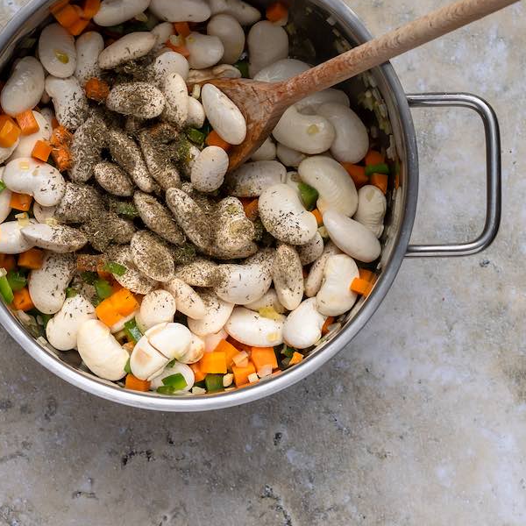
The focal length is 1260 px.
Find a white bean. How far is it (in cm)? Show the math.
Location: (330, 184)
Endpoints: (307, 158), (353, 211)
Span in the image = √((353 - 307)² + (211 - 158)²) = 70 px
Real span ≈ 3.6 cm
Distance from the camera = focal length · real span / span in the image = 1260 · 3.6 / 70 = 64.8 cm
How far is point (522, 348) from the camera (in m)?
0.693
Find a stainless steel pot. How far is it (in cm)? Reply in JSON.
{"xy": [321, 36], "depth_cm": 63.5}
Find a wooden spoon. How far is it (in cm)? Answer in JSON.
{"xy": [428, 30], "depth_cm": 51.9}
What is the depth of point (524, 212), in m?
0.695
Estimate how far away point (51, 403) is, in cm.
68.1
